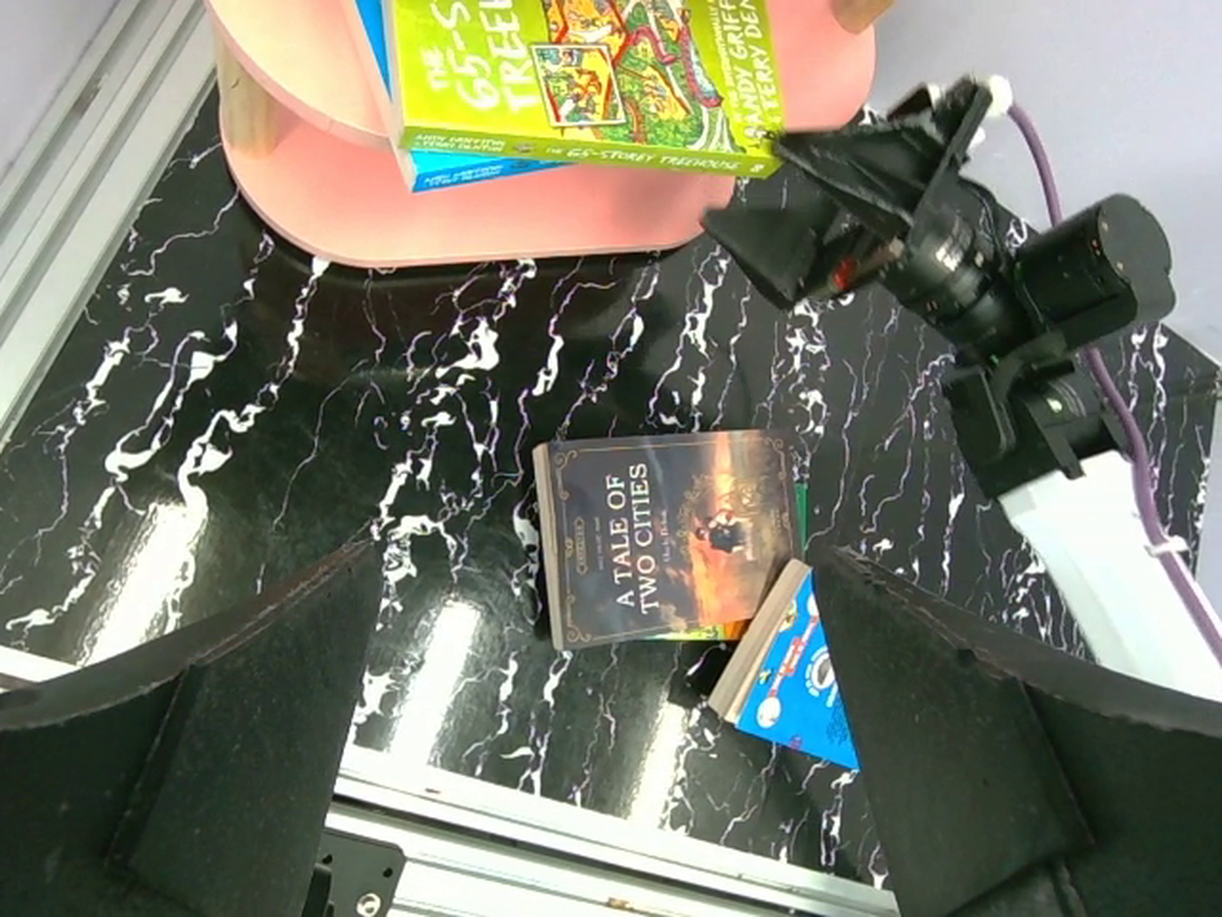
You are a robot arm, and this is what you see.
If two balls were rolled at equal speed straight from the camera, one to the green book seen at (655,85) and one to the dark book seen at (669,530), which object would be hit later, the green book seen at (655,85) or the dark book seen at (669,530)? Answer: The dark book
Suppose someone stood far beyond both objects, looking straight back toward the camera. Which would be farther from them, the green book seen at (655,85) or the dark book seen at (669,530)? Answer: The green book
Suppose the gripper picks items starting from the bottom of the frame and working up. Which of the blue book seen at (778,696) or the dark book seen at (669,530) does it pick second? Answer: The dark book
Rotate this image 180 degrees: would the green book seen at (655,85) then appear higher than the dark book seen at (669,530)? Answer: No
